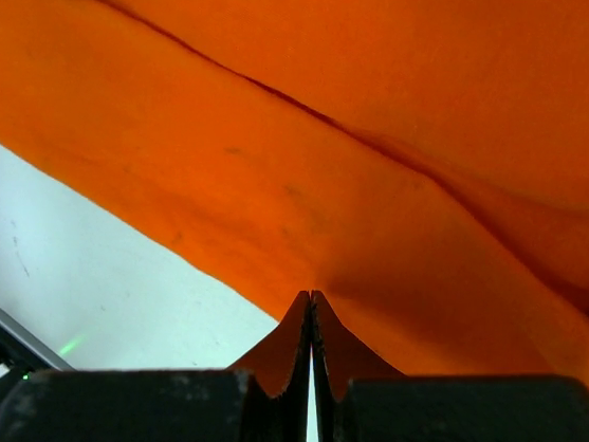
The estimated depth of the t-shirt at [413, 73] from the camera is 11 centimeters.
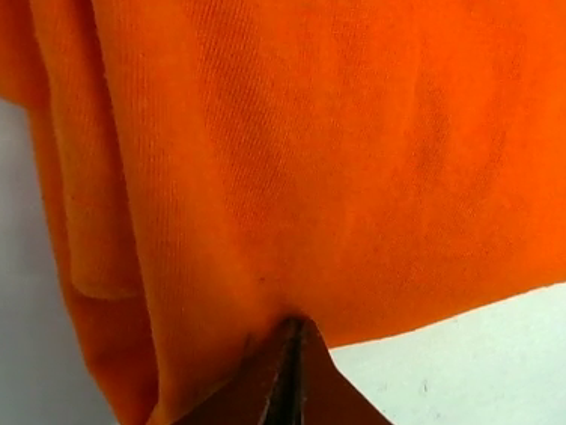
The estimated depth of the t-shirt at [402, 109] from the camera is 14 centimeters.
